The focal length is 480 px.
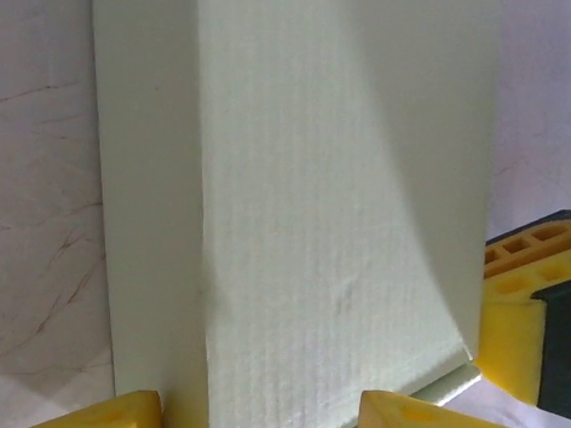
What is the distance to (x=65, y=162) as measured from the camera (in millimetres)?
99

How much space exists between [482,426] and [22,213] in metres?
0.092

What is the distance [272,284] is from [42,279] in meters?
0.049

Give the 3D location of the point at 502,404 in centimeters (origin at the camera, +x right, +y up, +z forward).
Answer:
(12.7, -11.2, 27.9)

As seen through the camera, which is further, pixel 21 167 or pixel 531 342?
pixel 531 342

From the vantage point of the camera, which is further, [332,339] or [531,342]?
[531,342]

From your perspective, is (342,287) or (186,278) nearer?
(186,278)

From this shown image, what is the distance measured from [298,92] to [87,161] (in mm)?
48

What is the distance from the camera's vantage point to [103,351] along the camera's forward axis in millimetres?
107

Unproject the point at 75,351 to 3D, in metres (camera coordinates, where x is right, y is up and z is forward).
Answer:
(-0.047, -0.031, 0.102)

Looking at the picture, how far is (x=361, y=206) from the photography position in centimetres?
10.7

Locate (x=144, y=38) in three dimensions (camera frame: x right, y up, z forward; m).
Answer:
(-0.026, 0.032, 0.086)

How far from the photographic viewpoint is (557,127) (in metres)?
0.298

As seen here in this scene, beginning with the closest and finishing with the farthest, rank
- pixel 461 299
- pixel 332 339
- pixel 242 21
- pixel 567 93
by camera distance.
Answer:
pixel 242 21, pixel 332 339, pixel 461 299, pixel 567 93

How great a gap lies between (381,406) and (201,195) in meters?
0.047

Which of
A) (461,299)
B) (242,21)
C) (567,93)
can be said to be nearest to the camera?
(242,21)

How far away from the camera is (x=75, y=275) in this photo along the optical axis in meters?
0.101

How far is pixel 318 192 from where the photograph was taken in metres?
0.098

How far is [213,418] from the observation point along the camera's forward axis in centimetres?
8.4

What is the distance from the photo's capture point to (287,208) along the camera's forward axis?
92mm

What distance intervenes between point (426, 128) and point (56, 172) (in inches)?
3.44

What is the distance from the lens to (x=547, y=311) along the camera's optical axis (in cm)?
13.7

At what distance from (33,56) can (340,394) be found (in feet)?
0.318
